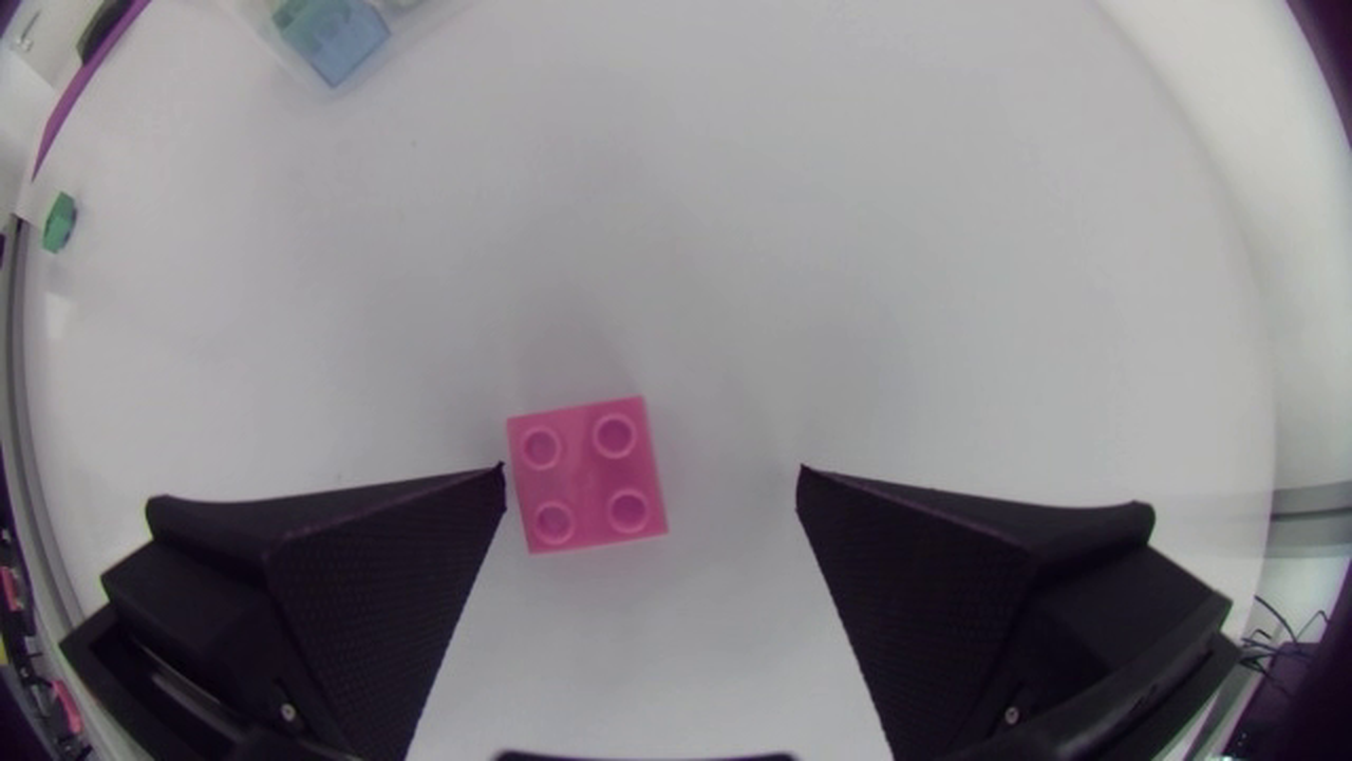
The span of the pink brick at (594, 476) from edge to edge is 31 millimetres.
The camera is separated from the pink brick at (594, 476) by 101 millimetres.
